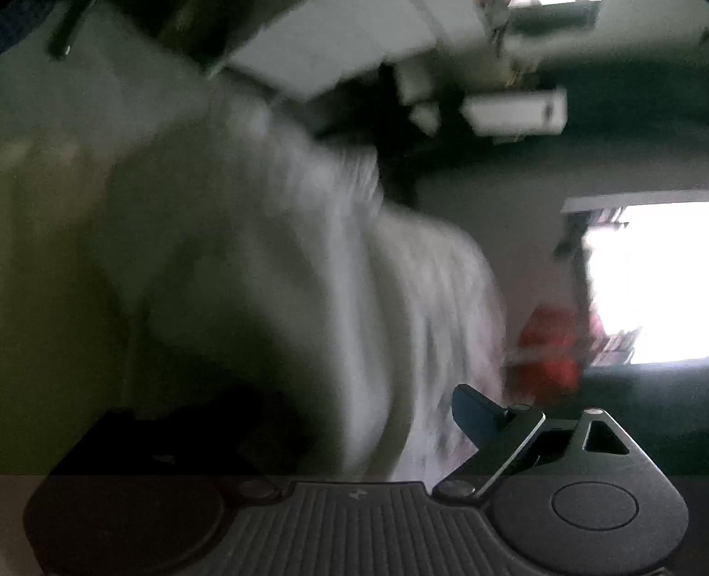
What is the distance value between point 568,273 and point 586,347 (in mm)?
560

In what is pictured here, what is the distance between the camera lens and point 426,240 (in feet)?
1.518

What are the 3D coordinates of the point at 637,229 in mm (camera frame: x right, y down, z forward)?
(1502, -338, 1328)

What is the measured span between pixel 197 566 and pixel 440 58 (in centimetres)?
123.2

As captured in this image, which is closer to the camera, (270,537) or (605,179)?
(270,537)

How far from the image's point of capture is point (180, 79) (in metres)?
0.743

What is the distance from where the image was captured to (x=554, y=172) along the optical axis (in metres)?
1.444

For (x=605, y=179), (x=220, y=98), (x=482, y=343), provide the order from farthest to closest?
(x=605, y=179), (x=220, y=98), (x=482, y=343)

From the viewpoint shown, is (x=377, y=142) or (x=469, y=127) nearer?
(x=469, y=127)

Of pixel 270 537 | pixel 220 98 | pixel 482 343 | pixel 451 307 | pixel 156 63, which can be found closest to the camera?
pixel 270 537

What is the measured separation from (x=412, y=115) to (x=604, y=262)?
4.135ft

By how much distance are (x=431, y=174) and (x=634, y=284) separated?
1286 mm

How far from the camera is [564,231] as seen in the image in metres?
1.445

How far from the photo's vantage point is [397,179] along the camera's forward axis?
1.812m

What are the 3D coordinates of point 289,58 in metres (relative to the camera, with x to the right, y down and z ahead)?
(-0.187, -0.663, 0.810)

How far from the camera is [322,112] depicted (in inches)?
51.54

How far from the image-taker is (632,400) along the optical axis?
3.747 ft

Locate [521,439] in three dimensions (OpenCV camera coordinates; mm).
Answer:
(44, 39, 76)

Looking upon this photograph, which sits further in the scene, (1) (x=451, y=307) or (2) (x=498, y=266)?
(2) (x=498, y=266)

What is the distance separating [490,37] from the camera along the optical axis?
2.415ft

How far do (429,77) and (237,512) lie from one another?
1.386 m

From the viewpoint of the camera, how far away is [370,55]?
83.0cm

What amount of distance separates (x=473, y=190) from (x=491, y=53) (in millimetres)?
911
